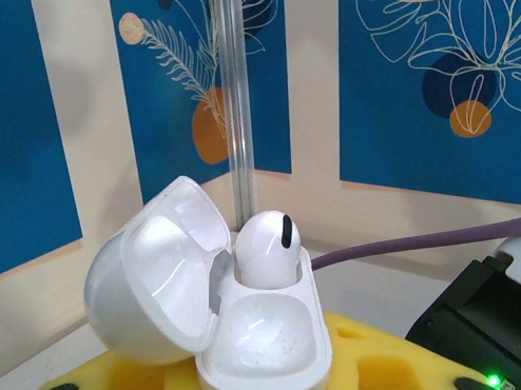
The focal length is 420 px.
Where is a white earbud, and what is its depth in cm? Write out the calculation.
Position in the image: (269, 240)
Endpoints: (234, 250), (300, 250)
Size in the image = 300 - 234 = 66 px
True size ≈ 1.4 cm
Distance from the camera = focal length * true size / size in the image = 420 * 1.4 / 66 = 8.9 cm
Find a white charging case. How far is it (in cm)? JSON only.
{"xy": [168, 301], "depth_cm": 5.8}
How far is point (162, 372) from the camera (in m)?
0.066
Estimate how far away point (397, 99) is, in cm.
72.2
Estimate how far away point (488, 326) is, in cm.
15.9
